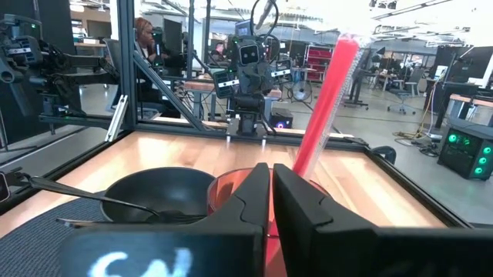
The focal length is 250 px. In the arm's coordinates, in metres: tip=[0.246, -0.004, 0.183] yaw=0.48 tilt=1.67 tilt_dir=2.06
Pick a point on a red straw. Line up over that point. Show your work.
Red straw: pixel (347, 46)
Going straight down, the gripper lands: below the picture
Error right in the picture ≈ 0.013 m
Error up in the picture ≈ -0.025 m (measured in the arm's xy plane; from this camera angle, the point appears above the landing spot)
Picture right, in the arm's axes = (cos(yaw), sin(yaw)) = (cos(0.48), sin(0.48)) = (0.887, 0.462)
Picture up, in the arm's axes = (-sin(yaw), cos(yaw)) = (-0.462, 0.887)
Move = error right × picture right + error up × picture up = 0.013 × (0.887, 0.462) + (-0.025) × (-0.462, 0.887) = (0.023, -0.016) m
Target = tip + move = (0.246, -0.004) + (0.023, -0.016) = (0.269, -0.020) m
Distance to move = √(0.023² + (-0.016)²) = 0.028 m
Lined up before the move (within 0.02 m)? 0.028 ≥ 0.02, so no
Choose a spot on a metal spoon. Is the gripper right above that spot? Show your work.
Metal spoon: pixel (168, 216)
Going straight down, the gripper lands: below the picture
Error right in the picture ≈ -0.103 m
Error up in the picture ≈ 0.211 m
Picture right, in the arm's axes = (cos(yaw), sin(yaw)) = (cos(0.48), sin(0.48)) = (0.887, 0.462)
Picture up, in the arm's axes = (-sin(yaw), cos(yaw)) = (-0.462, 0.887)
Move = error right × picture right + error up × picture up = -0.103 × (0.887, 0.462) + 0.211 × (-0.462, 0.887) = (-0.189, 0.140) m
Target = tip + move = (0.246, -0.004) + (-0.189, 0.140) = (0.057, 0.136) m
Distance to move = √((-0.189)² + 0.140²) = 0.235 m
Lined up (within 0.02 m)? 0.235 ≥ 0.02, so no
